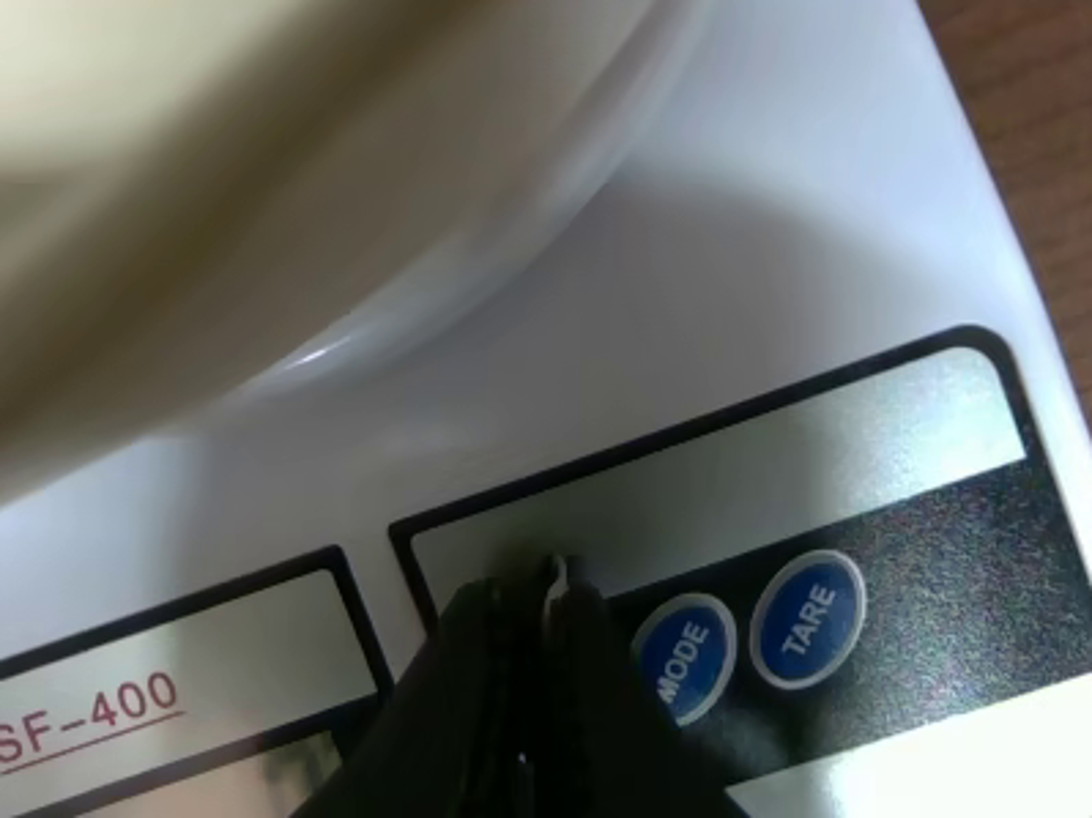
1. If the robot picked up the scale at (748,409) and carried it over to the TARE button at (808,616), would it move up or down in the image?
down
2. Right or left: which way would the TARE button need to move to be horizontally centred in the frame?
left
